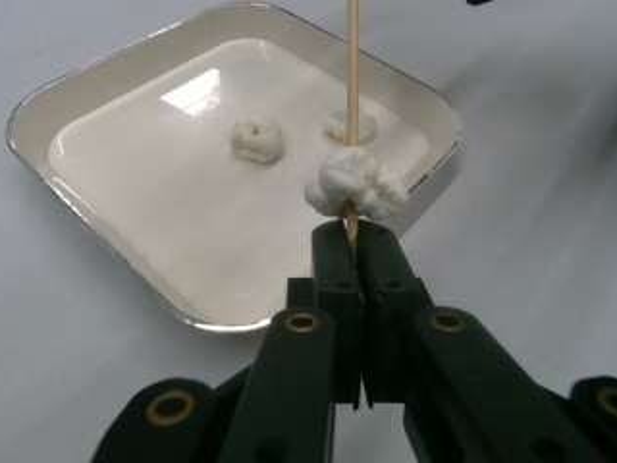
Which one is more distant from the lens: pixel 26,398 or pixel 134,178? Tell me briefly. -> That's pixel 134,178.
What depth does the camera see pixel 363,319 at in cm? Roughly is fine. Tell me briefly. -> Close to 7 cm.
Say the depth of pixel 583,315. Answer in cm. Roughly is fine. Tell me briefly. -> That's 15 cm.
